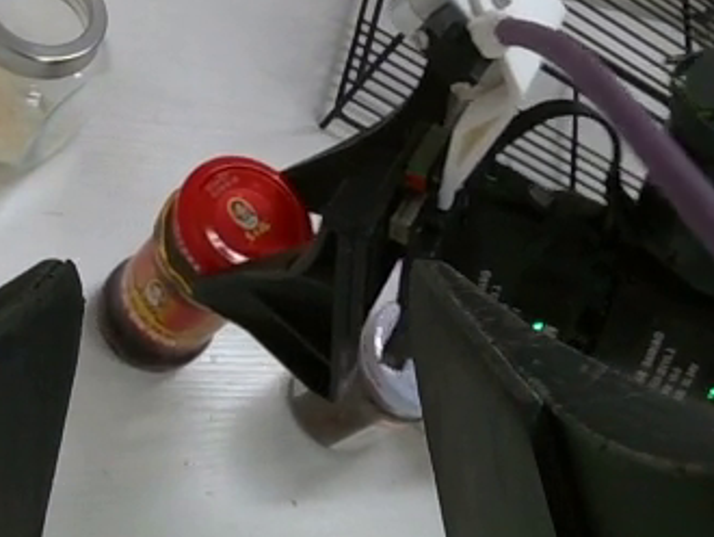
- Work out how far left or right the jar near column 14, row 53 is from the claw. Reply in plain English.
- About 4.7 inches left, I think.
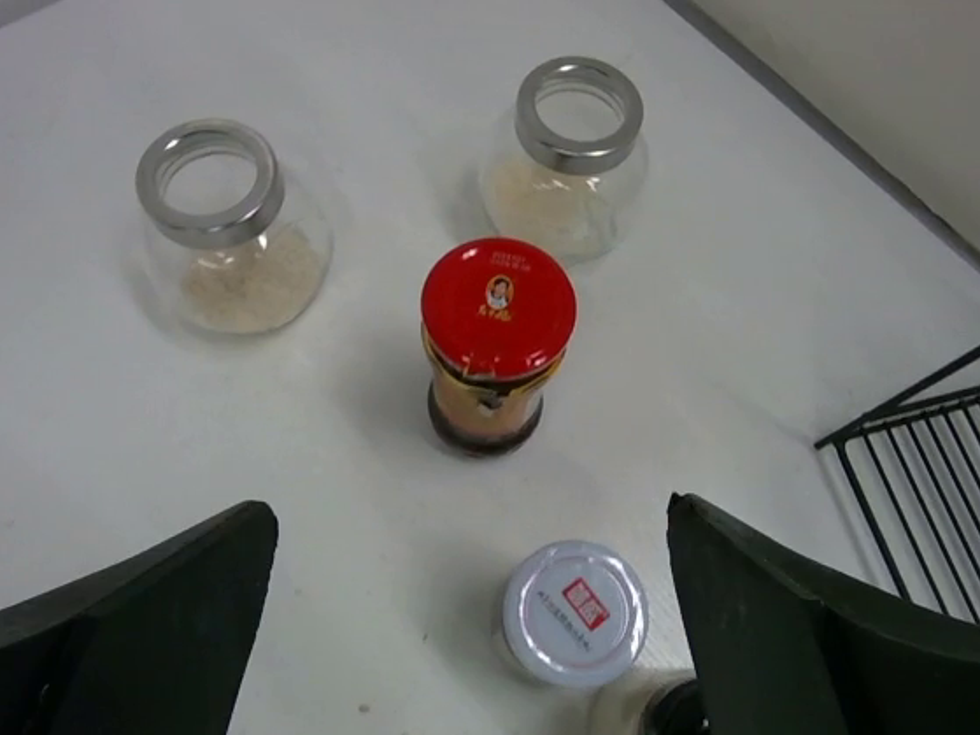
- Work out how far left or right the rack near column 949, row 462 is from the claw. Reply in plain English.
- About 11.3 inches right, I think.
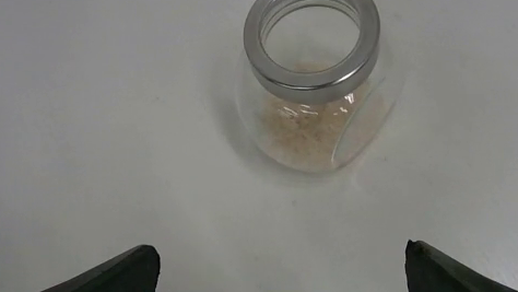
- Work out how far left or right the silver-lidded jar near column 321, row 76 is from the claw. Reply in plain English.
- About 0.7 inches right, I think.
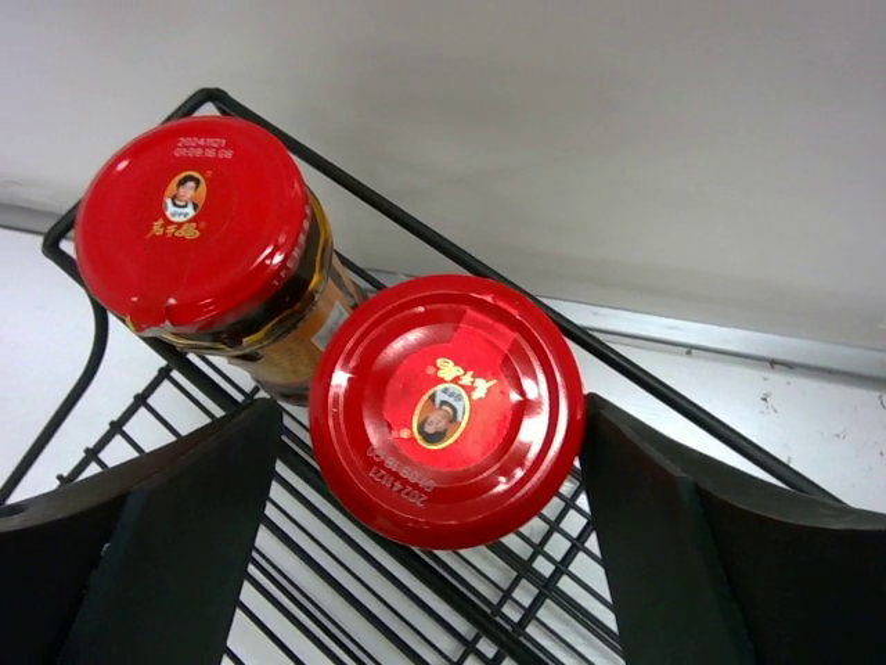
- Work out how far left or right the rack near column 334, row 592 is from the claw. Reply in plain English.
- About 2.8 inches left, I think.
